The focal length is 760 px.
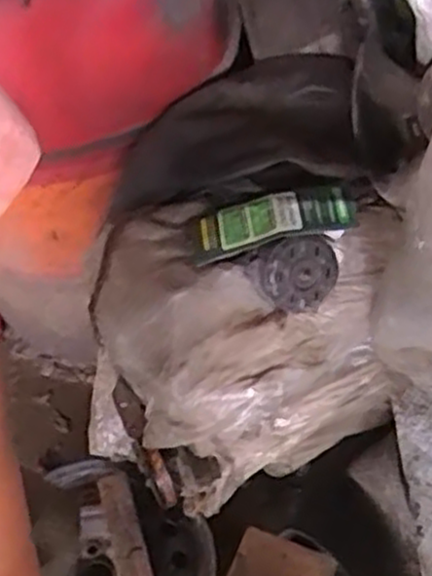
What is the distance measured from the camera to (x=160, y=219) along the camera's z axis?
1.032 meters

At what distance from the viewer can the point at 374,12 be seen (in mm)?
1105

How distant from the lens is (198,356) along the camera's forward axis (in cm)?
95.9

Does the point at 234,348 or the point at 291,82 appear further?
the point at 291,82

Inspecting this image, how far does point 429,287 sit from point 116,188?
0.510m

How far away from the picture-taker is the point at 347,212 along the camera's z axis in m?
0.968

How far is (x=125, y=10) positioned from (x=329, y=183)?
12.69 inches

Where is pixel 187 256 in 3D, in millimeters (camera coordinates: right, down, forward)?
(-35, -39, 1011)

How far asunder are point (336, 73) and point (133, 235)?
1.293 ft

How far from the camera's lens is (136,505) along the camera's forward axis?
1277mm

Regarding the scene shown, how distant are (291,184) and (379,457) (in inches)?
18.81

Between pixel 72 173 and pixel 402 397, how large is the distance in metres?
0.569

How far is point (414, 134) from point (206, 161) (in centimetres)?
29.4

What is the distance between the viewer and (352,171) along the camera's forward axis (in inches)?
40.69

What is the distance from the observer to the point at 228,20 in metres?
1.149

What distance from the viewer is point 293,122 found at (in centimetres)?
112.8

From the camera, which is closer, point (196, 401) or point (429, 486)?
point (196, 401)

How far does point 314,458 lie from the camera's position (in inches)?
55.07

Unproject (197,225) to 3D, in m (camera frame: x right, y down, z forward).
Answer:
(-0.023, -0.080, 1.018)

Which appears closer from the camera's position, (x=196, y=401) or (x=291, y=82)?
(x=196, y=401)

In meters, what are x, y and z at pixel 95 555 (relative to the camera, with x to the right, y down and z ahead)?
(-0.198, 0.444, 1.263)
